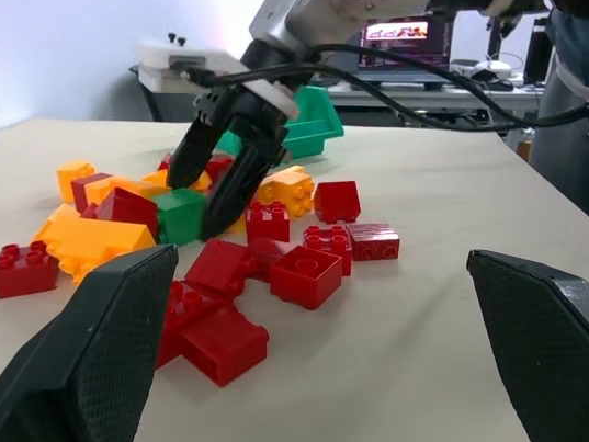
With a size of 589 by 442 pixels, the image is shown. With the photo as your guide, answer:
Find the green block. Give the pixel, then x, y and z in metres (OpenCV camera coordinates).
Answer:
(180, 214), at (-0.077, -0.004, 0.292)

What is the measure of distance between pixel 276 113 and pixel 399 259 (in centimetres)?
12.7

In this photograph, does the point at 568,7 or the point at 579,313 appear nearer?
the point at 579,313

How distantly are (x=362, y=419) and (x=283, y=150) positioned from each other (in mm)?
189

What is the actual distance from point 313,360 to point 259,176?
139 mm

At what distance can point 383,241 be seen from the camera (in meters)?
0.281

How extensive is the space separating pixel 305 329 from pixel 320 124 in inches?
14.06

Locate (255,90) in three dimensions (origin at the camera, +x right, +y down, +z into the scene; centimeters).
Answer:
(-2.4, -8.1, 26.9)

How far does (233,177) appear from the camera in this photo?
0.956 ft

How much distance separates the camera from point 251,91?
27.1 cm

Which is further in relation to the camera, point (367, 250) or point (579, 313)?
point (367, 250)

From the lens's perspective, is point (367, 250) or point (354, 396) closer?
point (354, 396)

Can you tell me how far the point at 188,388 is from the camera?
18.6 centimetres

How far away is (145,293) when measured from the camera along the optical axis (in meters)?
0.081

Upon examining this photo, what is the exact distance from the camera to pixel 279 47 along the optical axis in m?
0.280

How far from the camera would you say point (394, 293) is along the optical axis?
25.6cm

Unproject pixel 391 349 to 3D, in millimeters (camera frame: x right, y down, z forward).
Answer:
(47, 63, 210)

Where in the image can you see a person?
[573,155]

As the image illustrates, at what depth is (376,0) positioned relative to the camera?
268 millimetres
